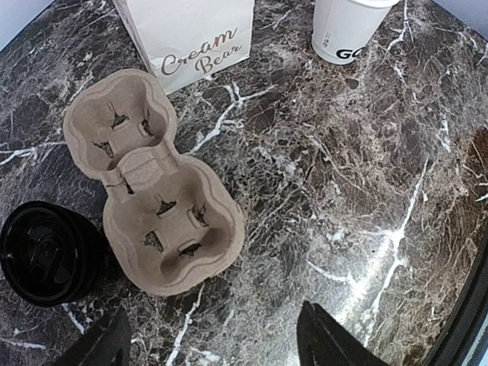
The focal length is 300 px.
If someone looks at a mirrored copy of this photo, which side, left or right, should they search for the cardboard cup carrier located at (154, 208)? right
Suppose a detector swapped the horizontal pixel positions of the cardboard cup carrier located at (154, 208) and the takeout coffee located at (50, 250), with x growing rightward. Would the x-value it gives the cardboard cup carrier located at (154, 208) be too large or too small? too small
